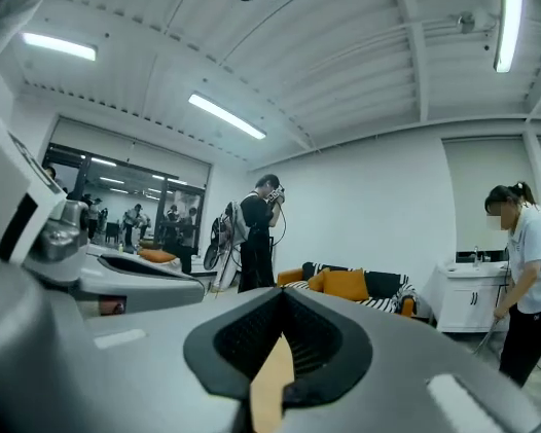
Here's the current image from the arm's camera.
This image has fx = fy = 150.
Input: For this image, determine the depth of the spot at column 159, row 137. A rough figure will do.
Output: Around 2.7 m.
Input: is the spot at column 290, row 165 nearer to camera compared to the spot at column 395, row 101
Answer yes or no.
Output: No.
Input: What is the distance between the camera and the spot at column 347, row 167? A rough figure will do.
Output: Around 2.3 m.
